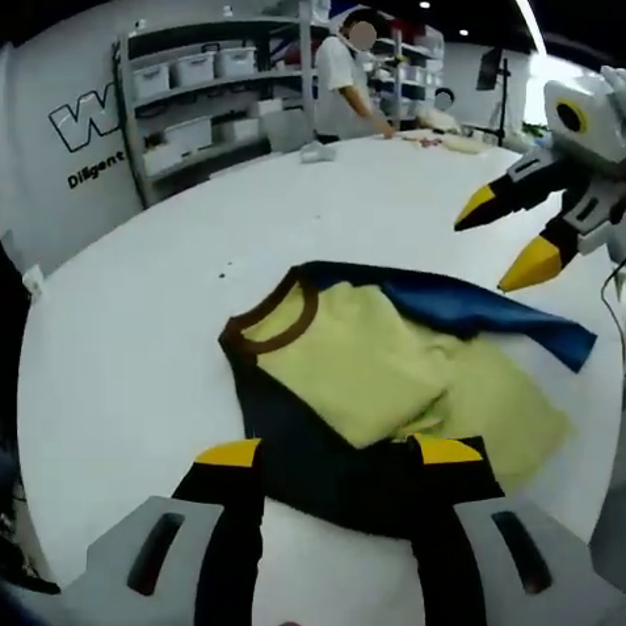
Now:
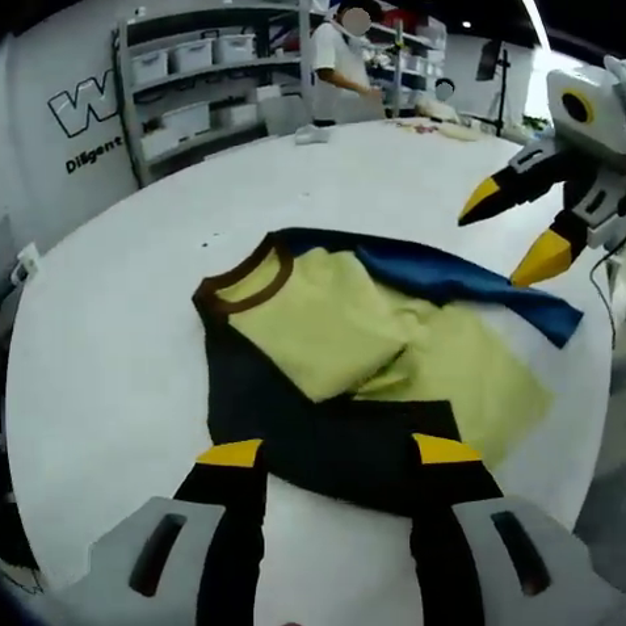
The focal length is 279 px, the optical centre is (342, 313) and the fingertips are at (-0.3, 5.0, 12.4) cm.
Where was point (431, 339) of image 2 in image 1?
[459, 375]
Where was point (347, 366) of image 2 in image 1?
[387, 412]
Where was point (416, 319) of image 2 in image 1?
[444, 355]
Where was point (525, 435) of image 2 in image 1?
[547, 462]
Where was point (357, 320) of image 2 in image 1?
[393, 364]
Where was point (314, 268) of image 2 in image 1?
[339, 303]
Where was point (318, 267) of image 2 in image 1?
[343, 301]
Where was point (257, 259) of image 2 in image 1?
[281, 294]
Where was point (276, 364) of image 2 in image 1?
[314, 410]
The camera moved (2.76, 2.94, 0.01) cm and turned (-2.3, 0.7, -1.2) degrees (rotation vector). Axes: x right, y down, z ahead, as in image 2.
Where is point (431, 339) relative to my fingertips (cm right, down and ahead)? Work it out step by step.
Match in image 1: (459, 375)
Lens distortion: too large to triangulate
Depth ≈ 26.7 cm
Right of the camera ≈ 8.8 cm
Down from the camera ≈ 2.6 cm
Offset = (right, down, depth) - fingertips = (8.8, 2.6, 26.7) - (-0.3, 5.0, 12.4) = (9.1, -2.4, 14.3) cm
Between the fingers? no
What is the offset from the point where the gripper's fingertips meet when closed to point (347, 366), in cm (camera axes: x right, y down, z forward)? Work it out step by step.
Match in image 1: (387, 412)
Lens distortion: too large to triangulate
Depth ≈ 20.9 cm
Right of the camera = (x - centre x) * depth / focal length = (347 - 342) * 20.9 / 279 = 0.4 cm
Down from the camera = (y - centre y) * depth / focal length = (366 - 313) * 20.9 / 279 = 4.0 cm
Offset = (right, down, depth) - fingertips = (0.4, 4.0, 20.9) - (-0.3, 5.0, 12.4) = (0.7, -1.0, 8.5) cm
Between the fingers? no
